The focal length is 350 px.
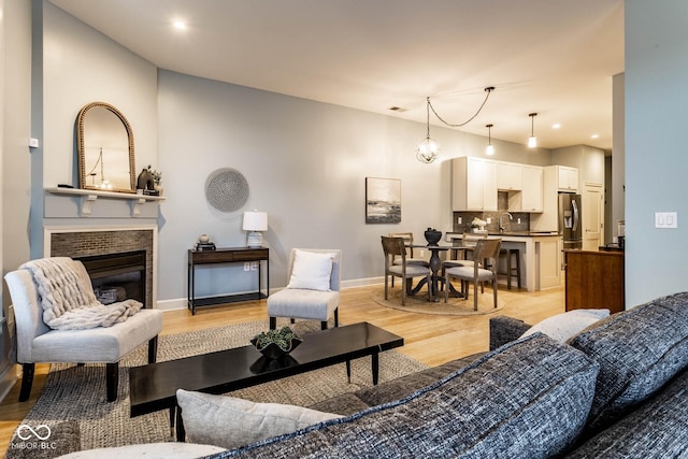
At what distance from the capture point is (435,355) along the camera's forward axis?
2.90 metres

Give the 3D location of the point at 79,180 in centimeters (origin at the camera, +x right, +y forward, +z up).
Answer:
(-248, 328, 46)

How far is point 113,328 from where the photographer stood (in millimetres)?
2217

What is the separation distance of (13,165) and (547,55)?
16.1 ft

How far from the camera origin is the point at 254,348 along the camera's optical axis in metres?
2.07

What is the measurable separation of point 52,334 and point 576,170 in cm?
903

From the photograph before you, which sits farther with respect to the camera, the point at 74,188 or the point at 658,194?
the point at 74,188

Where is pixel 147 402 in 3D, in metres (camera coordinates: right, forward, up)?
(-0.80, 1.44, -0.71)

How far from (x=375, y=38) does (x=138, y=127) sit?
2738 millimetres

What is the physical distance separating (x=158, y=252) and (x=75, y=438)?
8.70 feet

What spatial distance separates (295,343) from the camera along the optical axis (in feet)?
6.46

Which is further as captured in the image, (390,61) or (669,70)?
(390,61)

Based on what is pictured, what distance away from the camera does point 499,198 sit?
7516 mm

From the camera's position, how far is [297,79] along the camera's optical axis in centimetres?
449

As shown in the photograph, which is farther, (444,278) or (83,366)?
(444,278)

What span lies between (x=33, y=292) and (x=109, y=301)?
57.5 inches

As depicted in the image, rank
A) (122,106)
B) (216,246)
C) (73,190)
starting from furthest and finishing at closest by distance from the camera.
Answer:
(216,246) → (122,106) → (73,190)

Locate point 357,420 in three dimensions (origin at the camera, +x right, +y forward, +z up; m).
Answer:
(0.02, 0.53, -0.29)

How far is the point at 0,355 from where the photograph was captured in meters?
2.28

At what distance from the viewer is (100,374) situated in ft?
8.34

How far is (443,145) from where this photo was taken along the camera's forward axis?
6688mm

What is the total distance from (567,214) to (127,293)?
307 inches

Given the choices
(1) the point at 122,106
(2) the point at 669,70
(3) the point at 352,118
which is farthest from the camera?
(3) the point at 352,118
